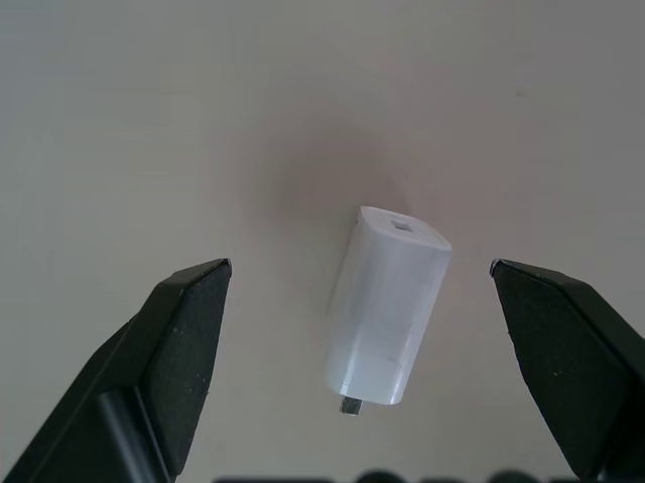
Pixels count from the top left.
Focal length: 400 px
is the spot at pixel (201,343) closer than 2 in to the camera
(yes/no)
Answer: no
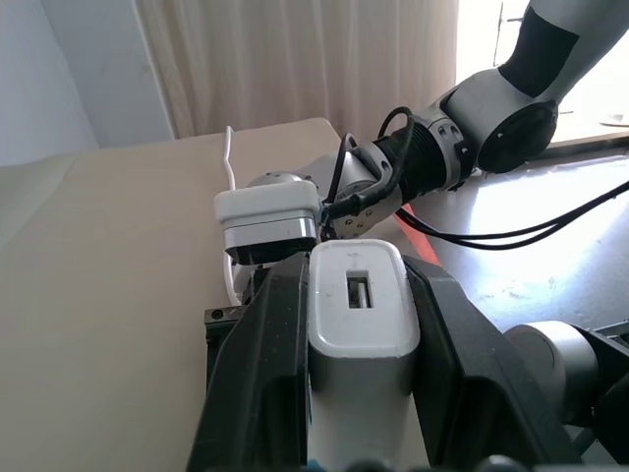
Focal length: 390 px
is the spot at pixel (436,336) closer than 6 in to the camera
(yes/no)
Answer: yes
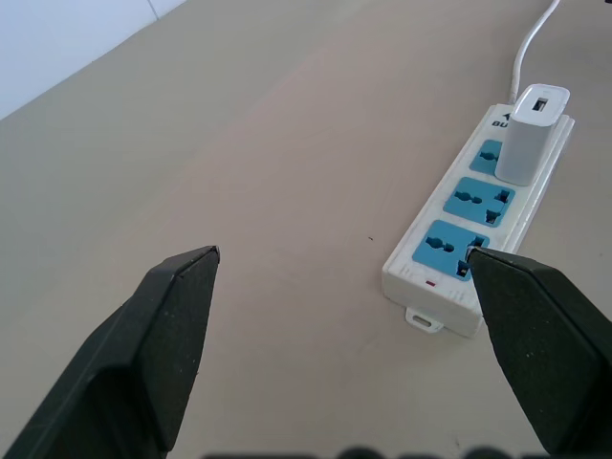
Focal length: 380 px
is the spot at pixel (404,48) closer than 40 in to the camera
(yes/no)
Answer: yes
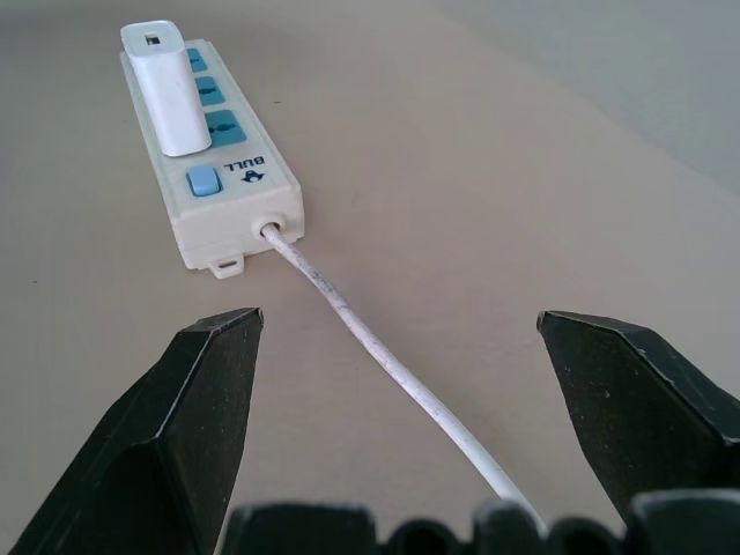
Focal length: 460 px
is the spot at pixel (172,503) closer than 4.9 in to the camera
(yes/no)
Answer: yes
